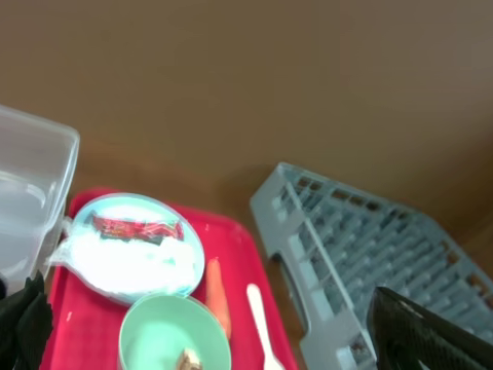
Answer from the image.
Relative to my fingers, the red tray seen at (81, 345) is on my left.
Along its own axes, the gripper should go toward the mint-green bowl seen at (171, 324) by 0.04 m left and 0.24 m down.
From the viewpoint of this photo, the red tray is 0.33 m away.
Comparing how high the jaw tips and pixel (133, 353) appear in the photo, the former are higher.
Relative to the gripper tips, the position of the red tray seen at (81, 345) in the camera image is lower.
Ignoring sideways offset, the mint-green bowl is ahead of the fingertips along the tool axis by 0.20 m.
